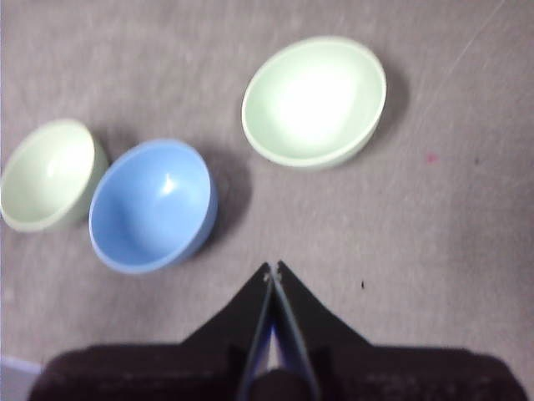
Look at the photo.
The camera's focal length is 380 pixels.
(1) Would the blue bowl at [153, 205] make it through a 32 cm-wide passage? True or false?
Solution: True.
